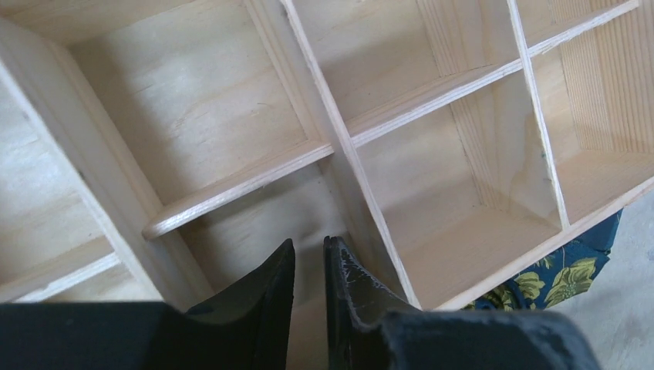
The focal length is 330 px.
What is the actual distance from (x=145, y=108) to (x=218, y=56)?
38 mm

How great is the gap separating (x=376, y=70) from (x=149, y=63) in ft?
0.329

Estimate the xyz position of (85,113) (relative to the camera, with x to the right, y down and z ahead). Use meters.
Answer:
(-0.086, -0.026, 0.115)

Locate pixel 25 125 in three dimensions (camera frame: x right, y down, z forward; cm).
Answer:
(-12.0, -2.5, 12.8)

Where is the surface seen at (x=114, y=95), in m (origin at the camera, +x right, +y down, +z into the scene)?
(-0.089, -0.038, 0.135)

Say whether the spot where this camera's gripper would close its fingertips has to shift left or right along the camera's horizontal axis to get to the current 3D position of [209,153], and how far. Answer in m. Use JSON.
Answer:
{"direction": "left", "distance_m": 0.047}

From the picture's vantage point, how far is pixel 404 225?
179 mm

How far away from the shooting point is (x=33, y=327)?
0.033 meters

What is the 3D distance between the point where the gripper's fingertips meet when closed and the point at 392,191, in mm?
53

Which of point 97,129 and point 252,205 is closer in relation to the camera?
point 97,129

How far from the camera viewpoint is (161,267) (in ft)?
0.370

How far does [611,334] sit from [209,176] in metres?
0.297

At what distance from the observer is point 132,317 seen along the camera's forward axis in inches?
1.31

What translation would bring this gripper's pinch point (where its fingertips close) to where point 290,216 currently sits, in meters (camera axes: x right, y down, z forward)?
(-0.013, -0.011, 0.014)

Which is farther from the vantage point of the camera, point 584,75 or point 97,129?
point 584,75

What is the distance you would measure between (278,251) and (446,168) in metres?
0.105

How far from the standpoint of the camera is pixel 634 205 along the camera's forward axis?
22.3 cm

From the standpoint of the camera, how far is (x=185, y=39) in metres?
0.137

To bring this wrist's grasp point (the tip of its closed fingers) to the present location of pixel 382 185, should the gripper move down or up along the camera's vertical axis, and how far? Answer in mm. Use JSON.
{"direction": "up", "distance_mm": 26}

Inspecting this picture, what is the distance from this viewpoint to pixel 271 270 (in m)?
0.104

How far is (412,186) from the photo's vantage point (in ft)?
0.580

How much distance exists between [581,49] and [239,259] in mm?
215

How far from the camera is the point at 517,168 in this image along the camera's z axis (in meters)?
0.153

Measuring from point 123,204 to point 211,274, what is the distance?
61mm

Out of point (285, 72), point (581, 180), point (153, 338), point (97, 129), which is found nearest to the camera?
point (153, 338)

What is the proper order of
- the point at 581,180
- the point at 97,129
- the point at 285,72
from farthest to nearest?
the point at 581,180 → the point at 285,72 → the point at 97,129
